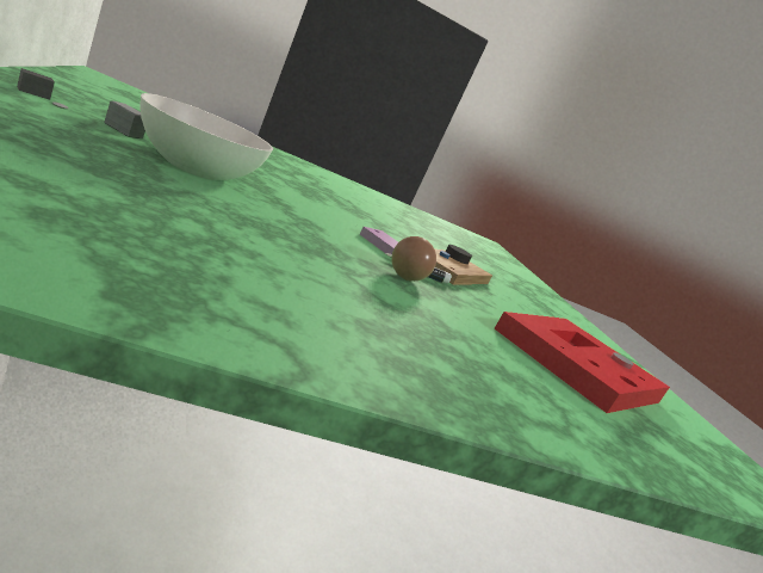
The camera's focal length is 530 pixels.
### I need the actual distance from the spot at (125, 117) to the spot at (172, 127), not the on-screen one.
approximately 0.138 m

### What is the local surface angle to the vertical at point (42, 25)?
approximately 0 degrees

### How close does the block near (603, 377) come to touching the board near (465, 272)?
approximately 0.121 m

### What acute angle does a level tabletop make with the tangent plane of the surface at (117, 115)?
approximately 90 degrees

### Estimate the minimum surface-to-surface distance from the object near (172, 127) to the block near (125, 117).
approximately 0.015 m

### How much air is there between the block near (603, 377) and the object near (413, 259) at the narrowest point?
approximately 0.102 m

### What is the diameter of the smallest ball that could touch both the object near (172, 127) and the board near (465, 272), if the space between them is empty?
approximately 0.249 m

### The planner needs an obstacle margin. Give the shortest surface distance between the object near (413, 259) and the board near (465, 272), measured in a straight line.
approximately 0.083 m

